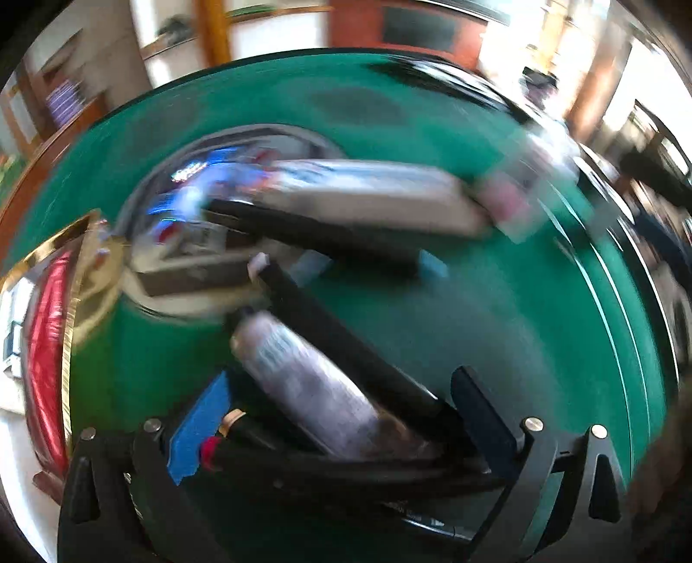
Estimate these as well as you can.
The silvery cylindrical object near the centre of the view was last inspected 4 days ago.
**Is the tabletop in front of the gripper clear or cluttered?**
The tabletop is cluttered with objects.

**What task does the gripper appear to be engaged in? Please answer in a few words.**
Handling or sorting tabletop objects

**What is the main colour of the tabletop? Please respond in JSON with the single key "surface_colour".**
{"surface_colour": "green"}

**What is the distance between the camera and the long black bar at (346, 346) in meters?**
0.105 m

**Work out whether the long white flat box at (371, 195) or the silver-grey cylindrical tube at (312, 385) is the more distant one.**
the long white flat box

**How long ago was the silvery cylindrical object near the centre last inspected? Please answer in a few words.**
4 days ago

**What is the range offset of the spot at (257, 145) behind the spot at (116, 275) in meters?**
0.056 m

